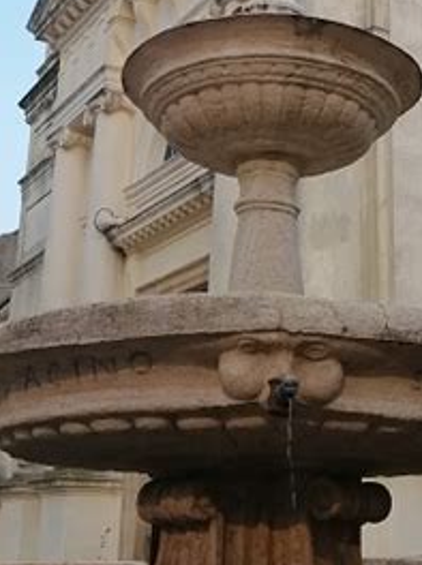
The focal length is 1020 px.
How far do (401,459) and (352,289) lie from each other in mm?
6141

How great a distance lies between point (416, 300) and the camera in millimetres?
9334

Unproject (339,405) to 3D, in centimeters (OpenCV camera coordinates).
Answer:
(35, 33, 276)

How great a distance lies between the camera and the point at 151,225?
46.4 ft

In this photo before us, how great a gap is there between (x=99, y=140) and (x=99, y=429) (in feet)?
44.5

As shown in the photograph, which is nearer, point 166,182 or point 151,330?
point 151,330

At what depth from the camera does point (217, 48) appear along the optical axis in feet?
13.3

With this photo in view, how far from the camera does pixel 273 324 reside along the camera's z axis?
8.78 ft

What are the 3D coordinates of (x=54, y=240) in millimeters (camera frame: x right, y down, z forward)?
(-2583, -705, 17014)

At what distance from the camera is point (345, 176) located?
9.73m

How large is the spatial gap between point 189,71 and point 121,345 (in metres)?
1.73

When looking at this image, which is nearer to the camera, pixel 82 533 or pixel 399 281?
pixel 399 281

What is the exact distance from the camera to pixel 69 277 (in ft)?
55.1

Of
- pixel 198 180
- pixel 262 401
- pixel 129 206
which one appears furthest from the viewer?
pixel 129 206

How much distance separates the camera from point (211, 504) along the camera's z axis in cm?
346

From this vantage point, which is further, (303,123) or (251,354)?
(303,123)

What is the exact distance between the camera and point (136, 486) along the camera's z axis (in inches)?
556

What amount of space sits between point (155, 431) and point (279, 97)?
5.60 ft

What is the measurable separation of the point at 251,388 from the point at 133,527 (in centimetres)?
1199

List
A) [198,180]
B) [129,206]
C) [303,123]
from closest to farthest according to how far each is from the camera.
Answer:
[303,123] → [198,180] → [129,206]

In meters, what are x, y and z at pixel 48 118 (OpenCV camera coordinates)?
(-3.18, -3.21, 19.85)

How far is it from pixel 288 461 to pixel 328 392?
61 centimetres

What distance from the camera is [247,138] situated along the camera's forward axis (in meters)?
4.30
